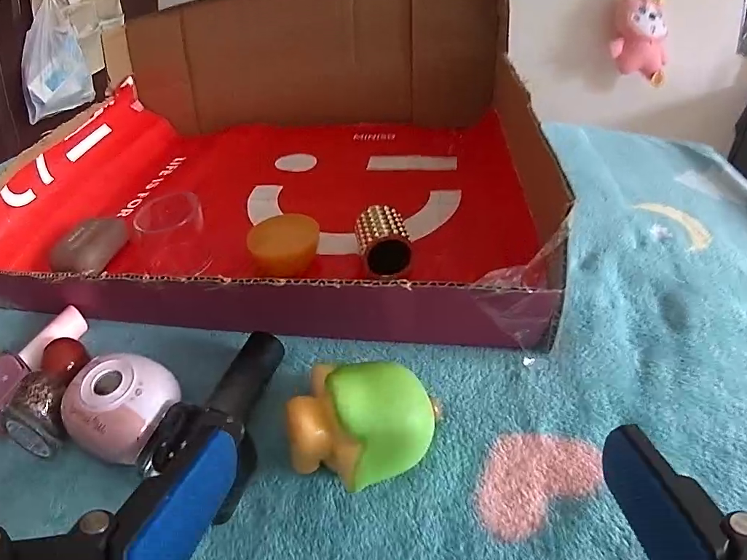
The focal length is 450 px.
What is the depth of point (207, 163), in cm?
31.8
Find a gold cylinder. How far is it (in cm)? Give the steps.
Pixel: (381, 237)
Edges: (359, 250), (407, 232)
Size in the image = √((407 − 359)² + (250 − 232)²) = 51 px
Physical size ≈ 2.3 cm
Distance = focal length × physical size ÷ size in the image = 450 × 2.3 ÷ 51 = 20.3 cm
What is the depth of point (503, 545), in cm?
12.2
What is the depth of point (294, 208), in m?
0.264
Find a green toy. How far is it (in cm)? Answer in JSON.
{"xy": [365, 421], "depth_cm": 12.5}
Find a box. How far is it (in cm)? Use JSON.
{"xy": [357, 66], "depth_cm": 33.8}
